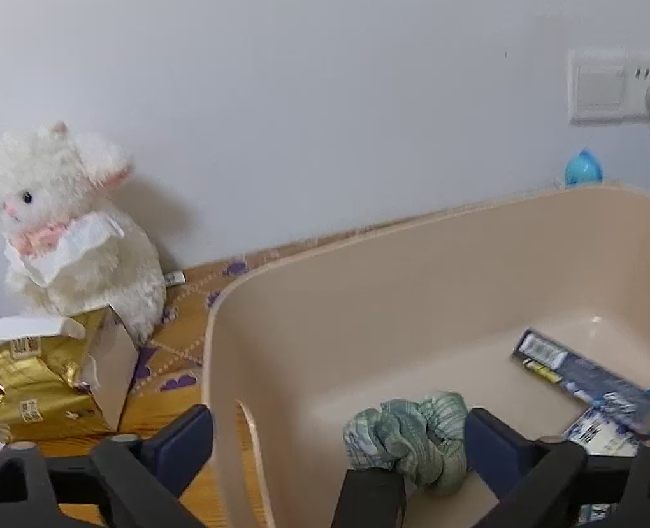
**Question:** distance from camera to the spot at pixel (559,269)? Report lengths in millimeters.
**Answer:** 323 millimeters

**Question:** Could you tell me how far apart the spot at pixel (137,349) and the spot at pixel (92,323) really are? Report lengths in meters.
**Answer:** 0.070 meters

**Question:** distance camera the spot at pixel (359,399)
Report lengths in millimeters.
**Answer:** 326 millimeters

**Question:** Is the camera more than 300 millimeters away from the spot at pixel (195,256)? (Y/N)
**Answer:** Y

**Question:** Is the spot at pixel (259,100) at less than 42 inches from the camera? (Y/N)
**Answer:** Y

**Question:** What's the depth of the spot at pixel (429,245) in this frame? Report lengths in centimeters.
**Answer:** 29.4 centimeters

